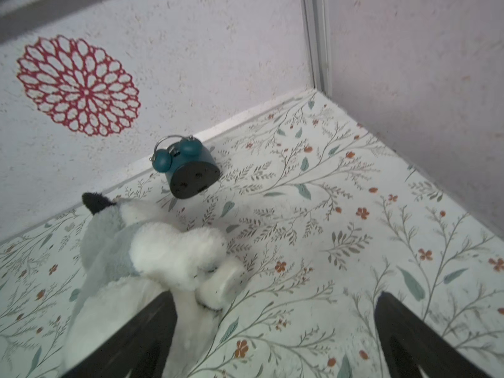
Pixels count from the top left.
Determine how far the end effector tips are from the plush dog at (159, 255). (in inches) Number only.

5.6

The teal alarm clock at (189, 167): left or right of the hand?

left

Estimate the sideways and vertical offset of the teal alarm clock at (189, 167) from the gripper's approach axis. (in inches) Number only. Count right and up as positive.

(-5.6, -1.6)

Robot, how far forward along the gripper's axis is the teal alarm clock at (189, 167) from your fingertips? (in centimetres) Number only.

25.1

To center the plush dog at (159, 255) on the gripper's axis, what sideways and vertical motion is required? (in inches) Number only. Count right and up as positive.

(-4.2, -2.0)

